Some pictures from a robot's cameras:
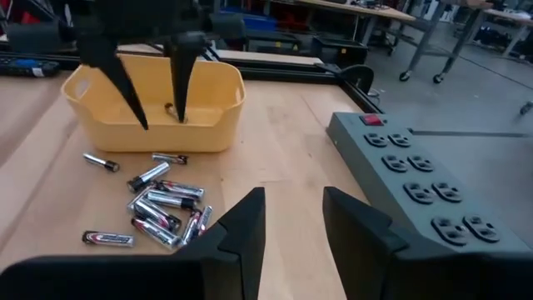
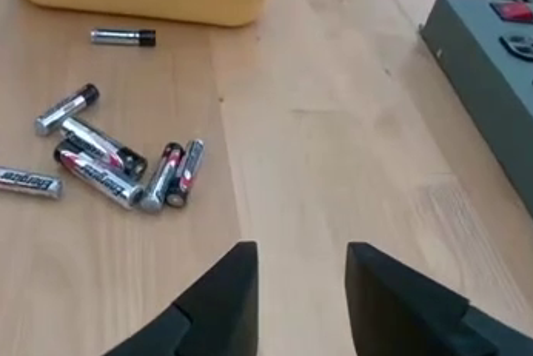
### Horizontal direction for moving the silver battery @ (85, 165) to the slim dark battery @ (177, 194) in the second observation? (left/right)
Right

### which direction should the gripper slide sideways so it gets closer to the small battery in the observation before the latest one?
Left

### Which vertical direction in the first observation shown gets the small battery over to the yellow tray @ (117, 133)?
Up

